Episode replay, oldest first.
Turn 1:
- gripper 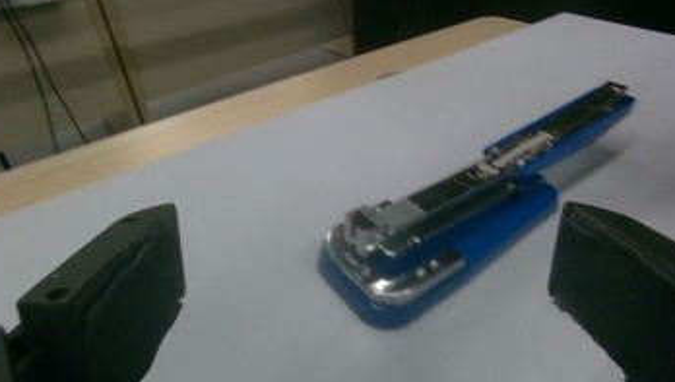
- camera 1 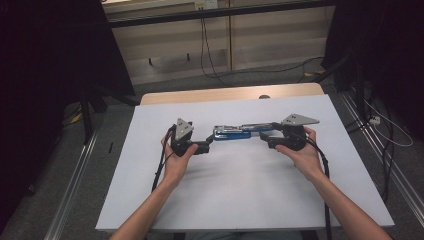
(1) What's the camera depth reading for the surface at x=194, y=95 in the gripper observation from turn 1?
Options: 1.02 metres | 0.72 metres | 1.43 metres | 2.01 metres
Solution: 1.43 metres
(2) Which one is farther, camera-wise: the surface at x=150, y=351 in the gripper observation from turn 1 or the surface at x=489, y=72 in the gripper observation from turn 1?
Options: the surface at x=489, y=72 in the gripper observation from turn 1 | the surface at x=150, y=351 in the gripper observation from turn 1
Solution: the surface at x=489, y=72 in the gripper observation from turn 1
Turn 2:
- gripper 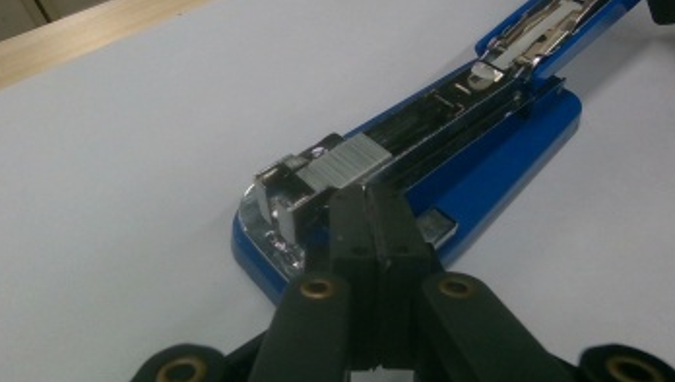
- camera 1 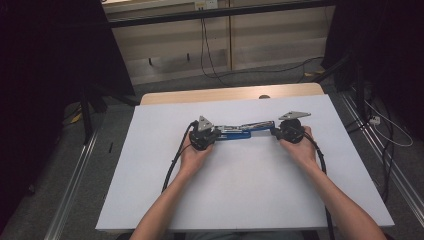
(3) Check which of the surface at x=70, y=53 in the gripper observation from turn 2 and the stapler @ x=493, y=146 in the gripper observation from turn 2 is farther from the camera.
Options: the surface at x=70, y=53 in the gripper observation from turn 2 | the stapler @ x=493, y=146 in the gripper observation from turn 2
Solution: the surface at x=70, y=53 in the gripper observation from turn 2
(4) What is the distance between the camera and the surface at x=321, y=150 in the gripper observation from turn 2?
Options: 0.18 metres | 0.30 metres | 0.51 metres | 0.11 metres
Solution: 0.11 metres
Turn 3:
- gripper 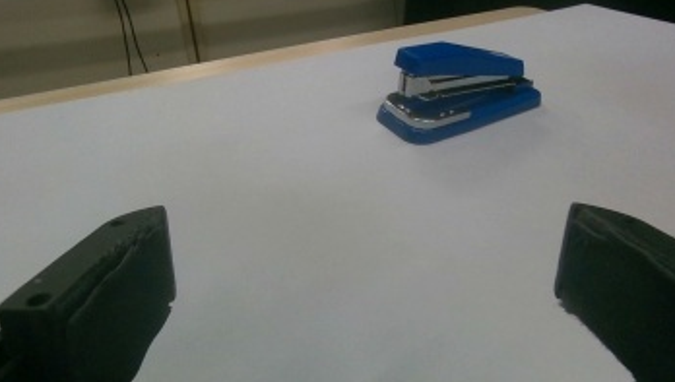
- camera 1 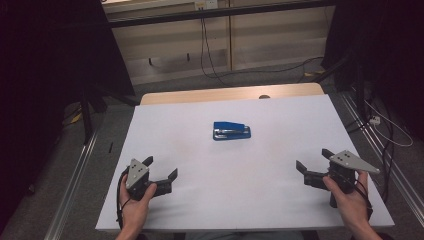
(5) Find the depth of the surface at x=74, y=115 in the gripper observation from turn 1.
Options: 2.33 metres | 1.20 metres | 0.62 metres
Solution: 1.20 metres
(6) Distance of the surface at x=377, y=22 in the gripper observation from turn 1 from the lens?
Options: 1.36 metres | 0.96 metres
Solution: 1.36 metres
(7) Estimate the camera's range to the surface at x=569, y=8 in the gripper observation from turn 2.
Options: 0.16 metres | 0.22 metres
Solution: 0.16 metres
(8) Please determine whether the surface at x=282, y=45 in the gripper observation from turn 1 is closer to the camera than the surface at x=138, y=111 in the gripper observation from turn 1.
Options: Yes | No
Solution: No
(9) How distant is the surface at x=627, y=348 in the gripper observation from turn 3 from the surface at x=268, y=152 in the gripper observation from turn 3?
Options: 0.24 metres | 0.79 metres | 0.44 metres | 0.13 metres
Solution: 0.24 metres
